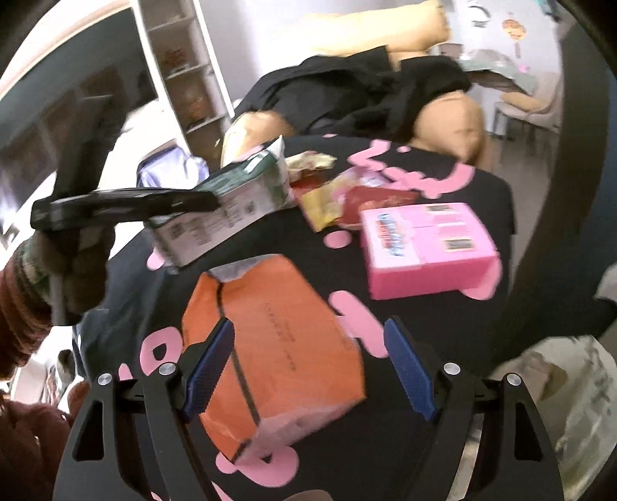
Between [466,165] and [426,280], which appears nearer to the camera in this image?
[426,280]

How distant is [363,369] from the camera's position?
159mm

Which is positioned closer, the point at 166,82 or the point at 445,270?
the point at 445,270

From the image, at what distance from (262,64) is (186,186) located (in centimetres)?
140.0

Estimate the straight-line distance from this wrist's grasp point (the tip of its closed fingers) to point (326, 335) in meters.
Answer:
0.04

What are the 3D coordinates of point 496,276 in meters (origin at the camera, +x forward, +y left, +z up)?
(0.182, -0.186, -0.016)

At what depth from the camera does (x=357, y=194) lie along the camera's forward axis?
0.20 metres

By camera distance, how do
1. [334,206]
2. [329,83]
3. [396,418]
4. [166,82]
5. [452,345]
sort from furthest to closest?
[166,82] → [329,83] → [334,206] → [452,345] → [396,418]

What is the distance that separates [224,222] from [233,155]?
0.51 metres

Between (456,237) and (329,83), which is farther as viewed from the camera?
(329,83)

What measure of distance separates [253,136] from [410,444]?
2.383 ft

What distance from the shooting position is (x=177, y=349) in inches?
7.61

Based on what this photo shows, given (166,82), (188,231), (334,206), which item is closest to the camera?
(188,231)

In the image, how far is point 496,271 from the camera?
0.18m

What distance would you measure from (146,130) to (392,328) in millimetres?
1898

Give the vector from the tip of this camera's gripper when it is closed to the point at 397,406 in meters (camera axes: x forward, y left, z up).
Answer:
(0.005, -0.060, -0.065)

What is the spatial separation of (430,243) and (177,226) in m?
0.21

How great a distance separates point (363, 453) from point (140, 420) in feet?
0.64

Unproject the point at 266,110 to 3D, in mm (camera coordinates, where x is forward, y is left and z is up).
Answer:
(621, 128, 456)

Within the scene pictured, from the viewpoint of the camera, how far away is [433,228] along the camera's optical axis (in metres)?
0.18

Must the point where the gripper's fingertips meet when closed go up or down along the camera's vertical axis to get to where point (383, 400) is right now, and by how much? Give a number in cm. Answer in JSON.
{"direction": "down", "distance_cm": 6.2}

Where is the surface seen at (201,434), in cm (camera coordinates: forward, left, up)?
(13.5, 8.4, -13.7)

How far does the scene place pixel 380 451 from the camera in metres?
0.11

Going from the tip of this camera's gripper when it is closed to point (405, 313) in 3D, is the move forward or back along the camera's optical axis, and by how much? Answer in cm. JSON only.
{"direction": "forward", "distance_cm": 5.3}

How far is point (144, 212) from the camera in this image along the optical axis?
5.25 inches

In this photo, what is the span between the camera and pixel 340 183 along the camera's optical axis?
10.99 inches

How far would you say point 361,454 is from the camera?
11.5cm
